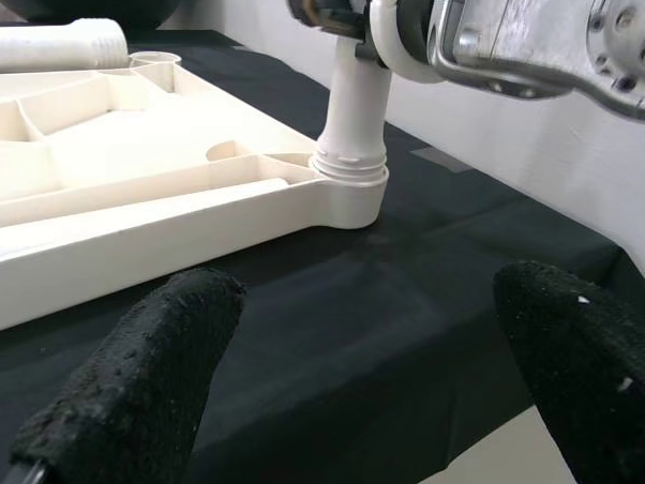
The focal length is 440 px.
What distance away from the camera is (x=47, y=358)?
205mm

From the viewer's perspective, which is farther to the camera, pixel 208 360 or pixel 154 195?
pixel 154 195

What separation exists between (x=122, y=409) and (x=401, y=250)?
280mm

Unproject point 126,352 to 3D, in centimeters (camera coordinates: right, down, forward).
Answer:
(-2.8, 1.6, 6.4)

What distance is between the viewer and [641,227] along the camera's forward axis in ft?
1.080

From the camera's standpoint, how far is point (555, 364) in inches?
3.02

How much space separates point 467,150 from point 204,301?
0.420 meters

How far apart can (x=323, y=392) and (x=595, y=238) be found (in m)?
0.273

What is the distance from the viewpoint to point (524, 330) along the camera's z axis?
3.44 inches

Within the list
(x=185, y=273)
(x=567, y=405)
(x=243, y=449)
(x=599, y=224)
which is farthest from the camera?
(x=599, y=224)

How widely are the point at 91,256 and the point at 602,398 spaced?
222 millimetres

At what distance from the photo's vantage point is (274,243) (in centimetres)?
30.3

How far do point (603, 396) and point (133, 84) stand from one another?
47.5 centimetres

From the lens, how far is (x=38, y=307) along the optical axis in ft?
0.709

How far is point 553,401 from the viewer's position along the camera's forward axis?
7.7 centimetres

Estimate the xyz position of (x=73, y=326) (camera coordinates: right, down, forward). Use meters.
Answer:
(-0.125, 0.042, 0.222)

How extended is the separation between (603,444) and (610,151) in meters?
0.345

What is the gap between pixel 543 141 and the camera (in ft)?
1.246

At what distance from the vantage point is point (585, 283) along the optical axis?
7.9cm

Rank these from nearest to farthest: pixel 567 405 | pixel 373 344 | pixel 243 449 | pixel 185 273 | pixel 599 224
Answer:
pixel 567 405 < pixel 185 273 < pixel 243 449 < pixel 373 344 < pixel 599 224

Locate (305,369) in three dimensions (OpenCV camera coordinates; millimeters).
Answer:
(-8, 65, 222)

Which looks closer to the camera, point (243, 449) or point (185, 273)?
point (185, 273)

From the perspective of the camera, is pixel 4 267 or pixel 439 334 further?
pixel 439 334
